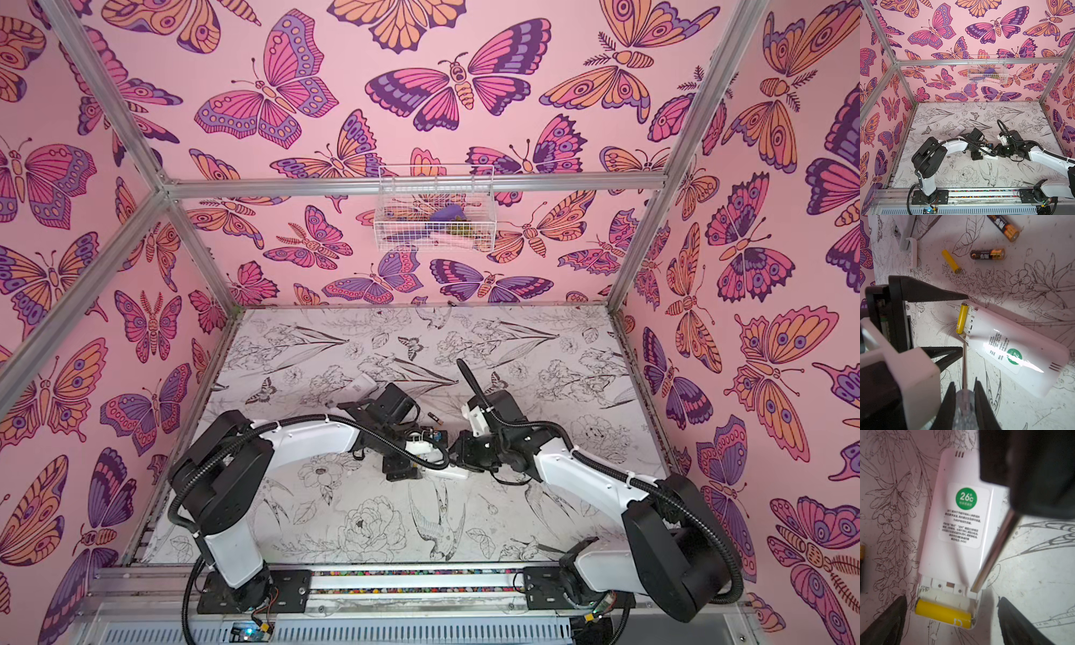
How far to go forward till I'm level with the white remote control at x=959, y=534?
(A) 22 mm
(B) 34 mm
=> A
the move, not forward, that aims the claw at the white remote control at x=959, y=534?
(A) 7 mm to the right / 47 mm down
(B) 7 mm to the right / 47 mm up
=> B
